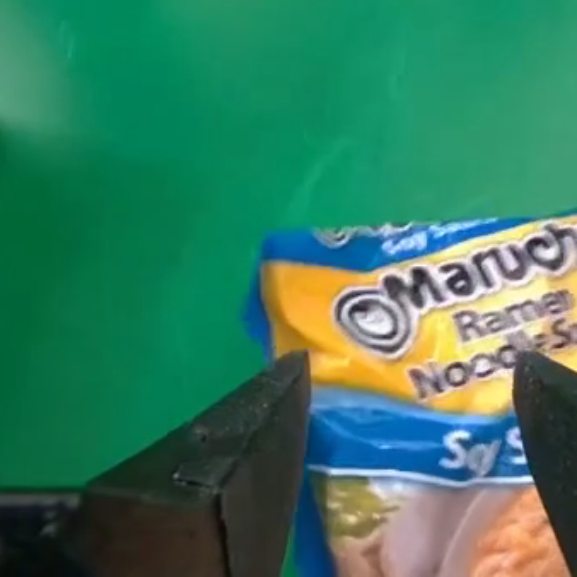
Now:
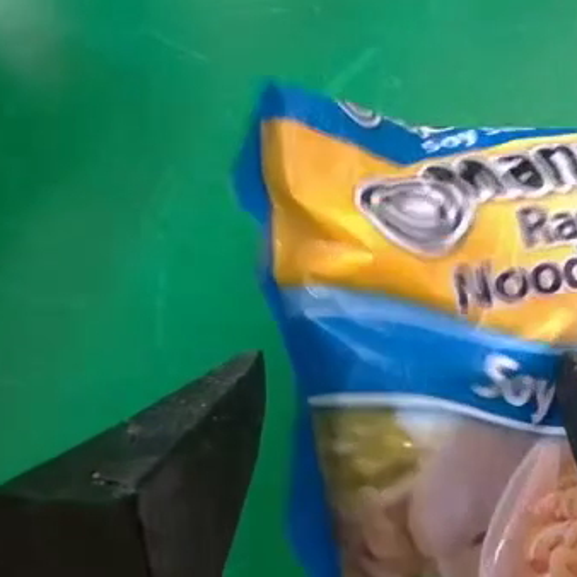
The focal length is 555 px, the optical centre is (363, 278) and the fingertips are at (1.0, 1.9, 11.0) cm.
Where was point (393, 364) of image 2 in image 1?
[368, 443]
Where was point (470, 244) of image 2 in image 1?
[419, 346]
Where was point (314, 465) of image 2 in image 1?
[315, 515]
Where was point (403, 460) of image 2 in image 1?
[375, 515]
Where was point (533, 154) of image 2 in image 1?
[468, 260]
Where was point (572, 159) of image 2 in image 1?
[499, 262]
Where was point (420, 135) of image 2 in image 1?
[381, 237]
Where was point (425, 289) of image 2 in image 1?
[389, 384]
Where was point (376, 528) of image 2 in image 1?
[356, 567]
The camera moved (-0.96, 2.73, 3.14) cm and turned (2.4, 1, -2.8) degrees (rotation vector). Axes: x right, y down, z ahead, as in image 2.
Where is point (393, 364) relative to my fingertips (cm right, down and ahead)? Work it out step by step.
Match in image 1: (368, 443)
Lens distortion: small
Corrected for the turn = (368, 443) rotated by (-2.4, -1, 2.8) degrees = (350, 468)
Shift in y = 468 - 364 = 104 px
Pixels from centre = 468 - 278 = 190 px
Depth = (focal length · move down - pixels from centre · move ahead) / shift = (555 · 2.73 - 190 · 3.14) / 104 = (1515.15 - 596.6) / 104 = 918.55 / 104 = 8.8 cm
Right of the camera = (x - centre x) · depth / focal length = (393 - 363) · 8.8 / 555 = 0.5 cm
Down from the camera = (y - centre y) · depth / focal length = (364 - 278) · 8.8 / 555 = 1.4 cm
From the fingertips = (right, down, depth) - fingertips = (0.5, 1.4, 8.8) - (1.0, 1.9, 11.0) = (-0.5, -0.5, -2.2) cm
Between the fingers? maybe
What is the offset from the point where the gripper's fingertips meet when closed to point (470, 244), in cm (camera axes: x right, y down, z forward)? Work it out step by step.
Match in image 1: (419, 346)
Lens distortion: small
Corrected for the turn = (419, 346) rotated by (-2.4, -1, 2.8) degrees = (406, 372)
Shift in y = 372 - 244 = 128 px
Pixels from centre = 372 - 278 = 94 px
Depth = (focal length · move down - pixels from centre · move ahead) / shift = (555 · 2.73 - 94 · 3.14) / 128 = (1515.15 - 295.16) / 128 = 1219.99 / 128 = 9.5 cm
Right of the camera = (x - centre x) · depth / focal length = (470 - 363) · 9.5 / 555 = 1.8 cm
Down from the camera = (y - centre y) · depth / focal length = (244 - 278) · 9.5 / 555 = -0.6 cm
From the fingertips = (right, down, depth) - fingertips = (1.8, -0.6, 9.5) - (1.0, 1.9, 11.0) = (0.8, -2.5, -1.5) cm
Between the fingers? no
